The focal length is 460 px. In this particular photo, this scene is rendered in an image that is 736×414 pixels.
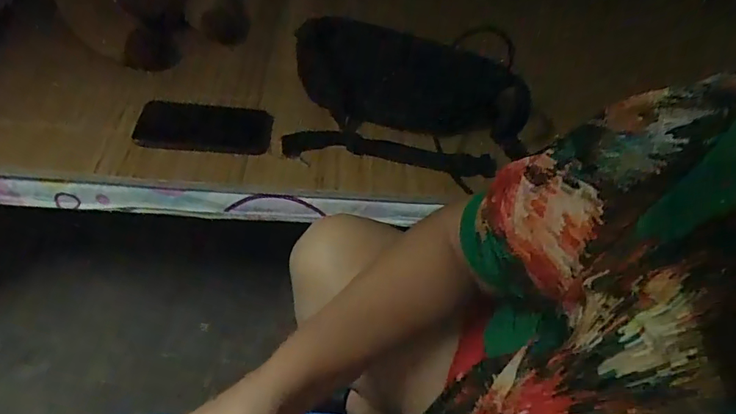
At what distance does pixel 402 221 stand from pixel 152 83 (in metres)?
0.46

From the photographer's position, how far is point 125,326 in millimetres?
865

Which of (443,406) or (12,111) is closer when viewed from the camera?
(443,406)

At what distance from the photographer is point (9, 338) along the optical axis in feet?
2.74

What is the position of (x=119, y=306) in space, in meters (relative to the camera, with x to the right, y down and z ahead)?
(-0.478, 0.191, 0.876)

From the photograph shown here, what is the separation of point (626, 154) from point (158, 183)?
1.645 ft

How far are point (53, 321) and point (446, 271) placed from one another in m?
0.82

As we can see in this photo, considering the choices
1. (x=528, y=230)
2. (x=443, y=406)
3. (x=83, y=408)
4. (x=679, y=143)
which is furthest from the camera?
(x=83, y=408)

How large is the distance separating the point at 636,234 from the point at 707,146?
0.185 feet

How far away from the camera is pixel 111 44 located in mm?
691

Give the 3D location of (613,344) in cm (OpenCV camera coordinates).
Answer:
(13.4, 7.5, 24.9)

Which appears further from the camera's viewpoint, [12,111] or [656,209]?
[12,111]

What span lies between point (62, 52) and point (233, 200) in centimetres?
39.7

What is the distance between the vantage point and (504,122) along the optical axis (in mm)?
674

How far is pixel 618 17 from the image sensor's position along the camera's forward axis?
543 millimetres

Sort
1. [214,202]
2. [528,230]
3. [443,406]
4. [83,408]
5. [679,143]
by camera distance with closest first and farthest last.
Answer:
1. [679,143]
2. [528,230]
3. [443,406]
4. [214,202]
5. [83,408]

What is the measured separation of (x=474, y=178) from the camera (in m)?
0.59

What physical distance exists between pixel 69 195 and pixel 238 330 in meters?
0.41

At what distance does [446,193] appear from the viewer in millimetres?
584

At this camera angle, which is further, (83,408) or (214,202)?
(83,408)

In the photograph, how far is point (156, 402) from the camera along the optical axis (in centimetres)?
80.9

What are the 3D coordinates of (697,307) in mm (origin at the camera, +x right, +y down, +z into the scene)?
(147, 45, 204)

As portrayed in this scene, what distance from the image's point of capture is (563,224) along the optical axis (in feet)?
0.98
